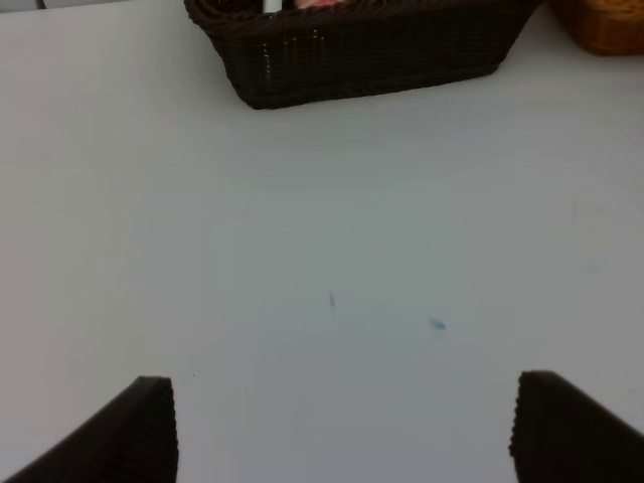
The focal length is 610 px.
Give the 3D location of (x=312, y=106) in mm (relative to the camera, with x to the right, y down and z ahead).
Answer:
(-14, -125, 549)

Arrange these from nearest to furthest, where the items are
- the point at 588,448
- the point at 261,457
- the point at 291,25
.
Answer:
1. the point at 588,448
2. the point at 261,457
3. the point at 291,25

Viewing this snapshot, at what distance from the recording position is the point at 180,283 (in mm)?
430

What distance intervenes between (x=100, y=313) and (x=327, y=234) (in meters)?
0.17

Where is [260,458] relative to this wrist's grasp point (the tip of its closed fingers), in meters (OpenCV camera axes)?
(-0.043, 0.094, 0.234)

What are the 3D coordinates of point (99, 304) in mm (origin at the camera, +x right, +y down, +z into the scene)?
(-155, 40, 418)

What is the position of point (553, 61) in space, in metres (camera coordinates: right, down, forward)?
(0.218, -0.177, 0.595)

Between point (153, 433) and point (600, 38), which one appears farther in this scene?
point (600, 38)

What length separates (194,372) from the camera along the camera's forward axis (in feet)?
1.28

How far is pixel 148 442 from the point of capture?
106mm

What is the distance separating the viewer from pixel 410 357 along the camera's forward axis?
1.308 ft

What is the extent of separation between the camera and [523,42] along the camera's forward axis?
613mm

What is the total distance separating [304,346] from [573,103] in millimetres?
344

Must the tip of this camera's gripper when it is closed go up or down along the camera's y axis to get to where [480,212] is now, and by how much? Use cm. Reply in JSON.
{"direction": "up", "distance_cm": 5.5}

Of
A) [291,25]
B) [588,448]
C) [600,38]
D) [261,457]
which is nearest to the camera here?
[588,448]

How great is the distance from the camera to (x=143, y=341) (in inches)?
15.81

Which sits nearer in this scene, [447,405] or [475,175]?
[447,405]

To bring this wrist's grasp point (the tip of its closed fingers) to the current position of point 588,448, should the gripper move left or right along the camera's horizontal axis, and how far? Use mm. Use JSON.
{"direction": "right", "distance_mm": 36}

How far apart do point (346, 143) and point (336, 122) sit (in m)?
0.03

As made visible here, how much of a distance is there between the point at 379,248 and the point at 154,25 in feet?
1.15

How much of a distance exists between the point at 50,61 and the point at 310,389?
1.349ft

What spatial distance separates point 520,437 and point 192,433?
282mm

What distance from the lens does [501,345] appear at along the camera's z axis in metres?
0.41

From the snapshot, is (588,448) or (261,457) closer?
(588,448)

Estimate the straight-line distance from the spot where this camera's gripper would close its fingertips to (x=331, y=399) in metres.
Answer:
0.27

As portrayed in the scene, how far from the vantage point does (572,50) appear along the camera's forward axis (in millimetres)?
606

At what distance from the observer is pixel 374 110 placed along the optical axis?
21.56 inches
